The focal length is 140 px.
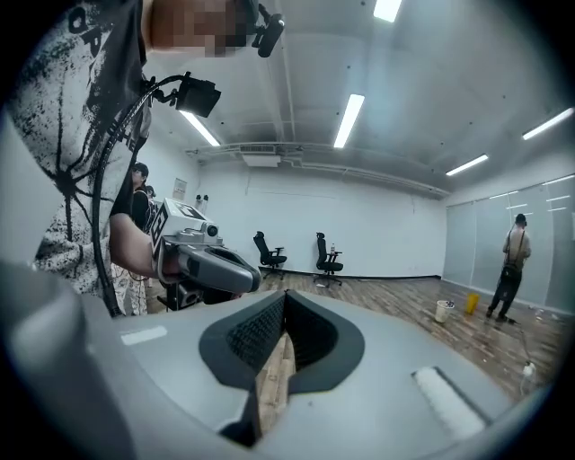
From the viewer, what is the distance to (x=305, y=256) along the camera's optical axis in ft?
11.918

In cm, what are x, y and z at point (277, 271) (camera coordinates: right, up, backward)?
(-30.2, -132.0, -367.6)

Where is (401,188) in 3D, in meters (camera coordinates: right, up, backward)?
(3.719, 1.199, -3.627)

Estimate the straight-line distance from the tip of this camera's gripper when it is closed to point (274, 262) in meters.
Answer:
3.523

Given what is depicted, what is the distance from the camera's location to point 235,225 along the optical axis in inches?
155.82

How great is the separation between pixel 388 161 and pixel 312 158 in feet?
7.482

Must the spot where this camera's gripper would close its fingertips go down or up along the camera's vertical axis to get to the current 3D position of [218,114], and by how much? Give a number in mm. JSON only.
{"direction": "up", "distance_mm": 2577}

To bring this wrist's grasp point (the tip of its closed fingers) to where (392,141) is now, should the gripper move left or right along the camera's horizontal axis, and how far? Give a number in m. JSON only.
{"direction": "right", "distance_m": 2.569}

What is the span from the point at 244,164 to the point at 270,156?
131.9 cm

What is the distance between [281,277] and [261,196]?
7.931 feet

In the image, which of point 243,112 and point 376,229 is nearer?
point 243,112

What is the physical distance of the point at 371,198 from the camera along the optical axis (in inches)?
145.55

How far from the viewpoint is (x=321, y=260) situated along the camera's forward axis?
326.0 cm

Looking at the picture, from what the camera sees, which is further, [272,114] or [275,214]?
[275,214]

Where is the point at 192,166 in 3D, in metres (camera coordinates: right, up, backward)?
(-3.113, 1.899, -3.715)

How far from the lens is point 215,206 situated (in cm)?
412.5

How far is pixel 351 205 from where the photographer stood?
12.225 ft

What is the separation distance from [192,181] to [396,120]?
580.0 cm

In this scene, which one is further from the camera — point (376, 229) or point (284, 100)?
point (376, 229)

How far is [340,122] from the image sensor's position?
2.161 m

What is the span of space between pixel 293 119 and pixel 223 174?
299.2 centimetres

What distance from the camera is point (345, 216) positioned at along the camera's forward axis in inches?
145.49

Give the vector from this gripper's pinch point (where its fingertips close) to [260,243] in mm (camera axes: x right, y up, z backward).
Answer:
(-706, -456, -3423)

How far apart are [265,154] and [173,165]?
2.684 meters

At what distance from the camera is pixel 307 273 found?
365.0 cm
